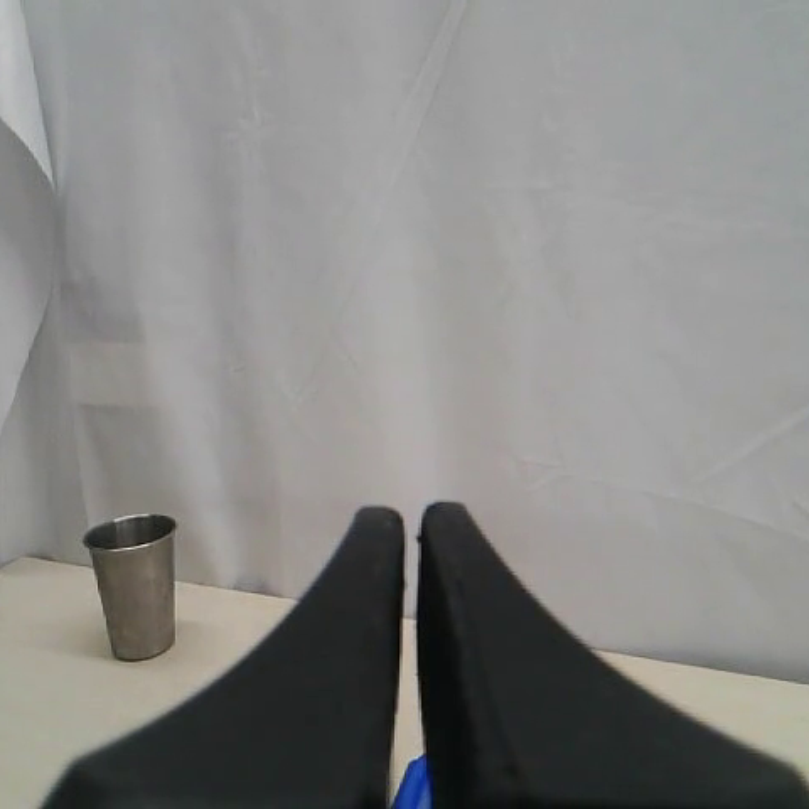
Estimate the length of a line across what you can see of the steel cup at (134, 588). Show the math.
Physical size ≈ 7.3 cm
Edge pixels: (98, 588), (174, 588)
Size in the image = 174 - 98 = 76 px
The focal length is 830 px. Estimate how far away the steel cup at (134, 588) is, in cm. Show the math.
Depth = focal length * physical size / size in the image = 830 * 7.3 / 76 = 79.7 cm
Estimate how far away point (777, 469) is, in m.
0.73
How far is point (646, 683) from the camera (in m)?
0.74
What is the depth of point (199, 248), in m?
0.91
